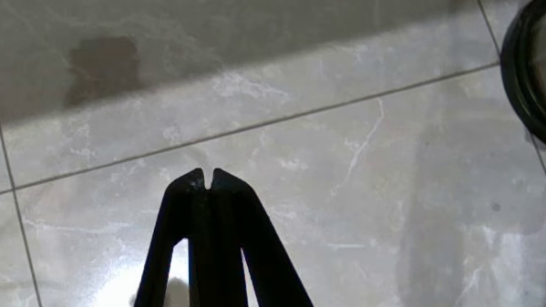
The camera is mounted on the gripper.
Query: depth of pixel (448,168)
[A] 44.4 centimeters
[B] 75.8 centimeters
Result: [B] 75.8 centimeters
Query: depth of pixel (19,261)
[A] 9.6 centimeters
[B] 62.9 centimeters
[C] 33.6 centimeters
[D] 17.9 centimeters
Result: [B] 62.9 centimeters
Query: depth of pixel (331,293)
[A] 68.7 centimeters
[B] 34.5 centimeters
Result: [A] 68.7 centimeters
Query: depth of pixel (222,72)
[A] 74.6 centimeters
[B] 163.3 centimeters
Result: [A] 74.6 centimeters
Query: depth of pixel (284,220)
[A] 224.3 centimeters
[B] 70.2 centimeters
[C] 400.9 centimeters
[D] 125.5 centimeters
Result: [B] 70.2 centimeters
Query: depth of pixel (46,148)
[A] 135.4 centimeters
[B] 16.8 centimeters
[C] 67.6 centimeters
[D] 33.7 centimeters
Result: [C] 67.6 centimeters
